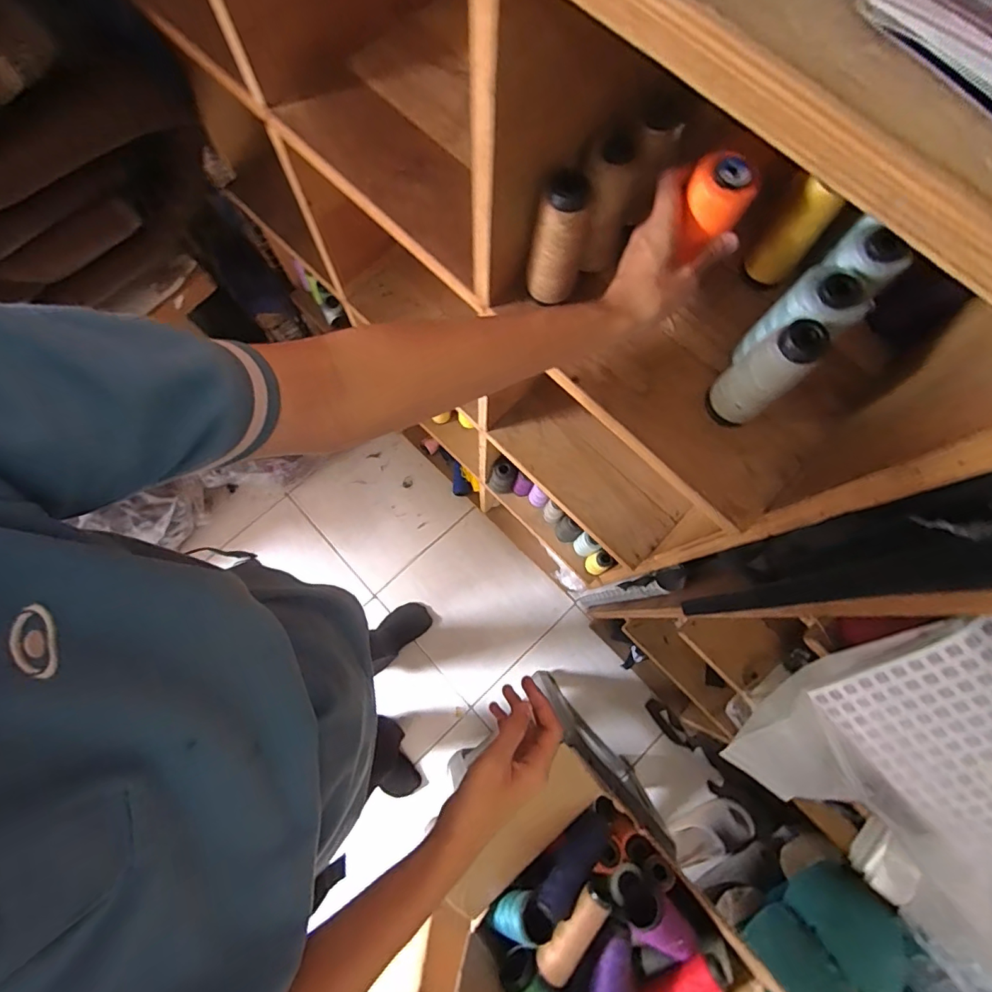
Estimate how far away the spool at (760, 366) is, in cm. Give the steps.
Opposite edges: (710, 415), (824, 326)
Actual size ≈ 11.9 cm
Apparent size = √((824 - 710)² + (415 - 326)²) = 145 px
Focal length ≈ 480 px
Distance from the camera = focal length · actual size / apparent size = 480 · 11.9 / 145 = 39.4 cm
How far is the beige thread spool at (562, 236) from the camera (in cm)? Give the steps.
Opposite edges: (572, 169), (544, 305)
Actual size ≈ 12.2 cm
Apparent size = √((572 - 544)² + (305 - 169)²) = 139 px
Distance from the camera = focal length · actual size / apparent size = 480 · 12.2 / 139 = 42.1 cm
